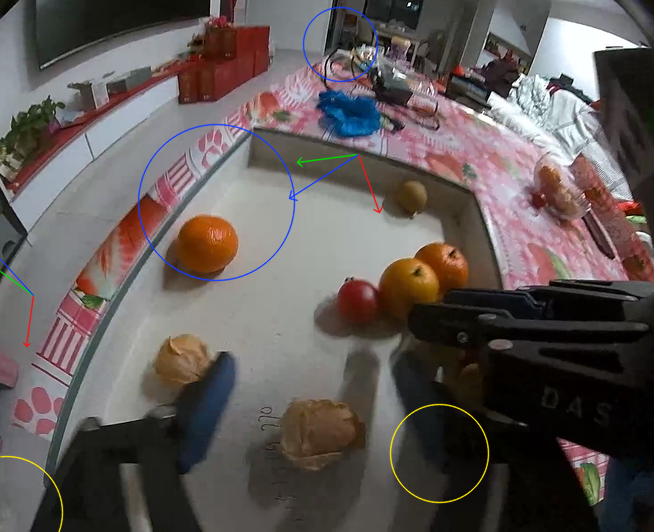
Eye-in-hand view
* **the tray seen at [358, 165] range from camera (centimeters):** 22
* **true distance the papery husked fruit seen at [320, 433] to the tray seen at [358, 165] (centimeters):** 20
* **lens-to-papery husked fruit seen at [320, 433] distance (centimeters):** 9
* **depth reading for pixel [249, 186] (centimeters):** 21
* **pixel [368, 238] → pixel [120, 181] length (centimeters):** 132
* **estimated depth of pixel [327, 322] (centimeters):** 15
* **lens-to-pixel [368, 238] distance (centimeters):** 20
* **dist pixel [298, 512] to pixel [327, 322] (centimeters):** 10
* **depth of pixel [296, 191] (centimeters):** 22
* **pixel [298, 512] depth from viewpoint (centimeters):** 8
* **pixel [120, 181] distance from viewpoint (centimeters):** 98
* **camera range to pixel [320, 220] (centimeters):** 20
